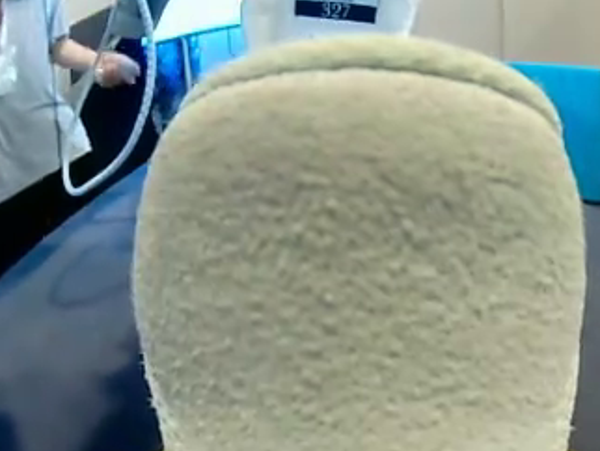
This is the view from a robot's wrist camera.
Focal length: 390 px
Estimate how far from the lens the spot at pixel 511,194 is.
In this image, the depth of the spot at pixel 511,194 is roughly 4.5 centimeters.
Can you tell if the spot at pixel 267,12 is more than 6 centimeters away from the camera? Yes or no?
yes
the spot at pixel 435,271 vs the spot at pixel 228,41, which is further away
Of the spot at pixel 435,271 and the spot at pixel 228,41, the one farther from the camera is the spot at pixel 228,41.
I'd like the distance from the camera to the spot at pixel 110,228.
By my estimate, the spot at pixel 110,228 is 42.1 centimeters from the camera.
